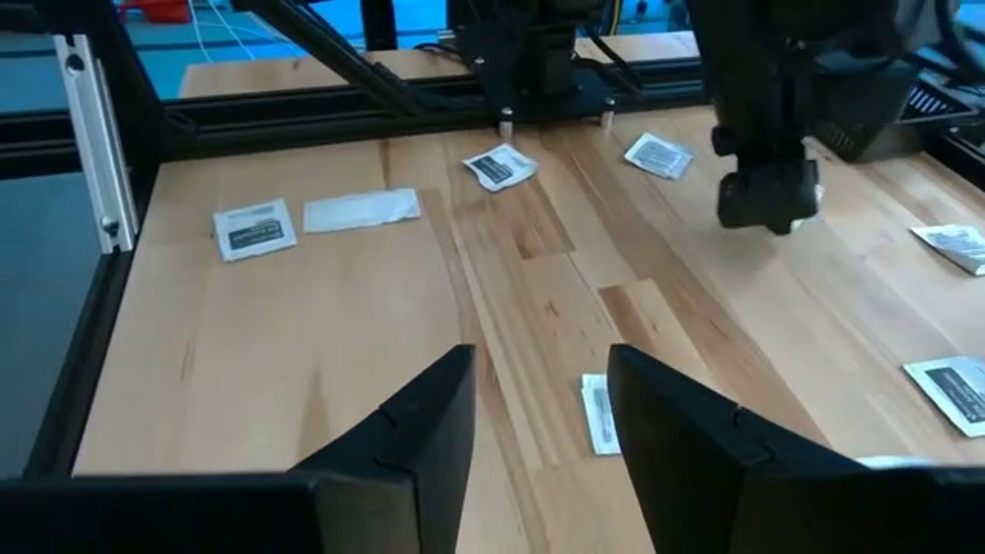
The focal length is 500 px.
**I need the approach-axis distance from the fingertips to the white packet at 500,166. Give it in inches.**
13.8 in.

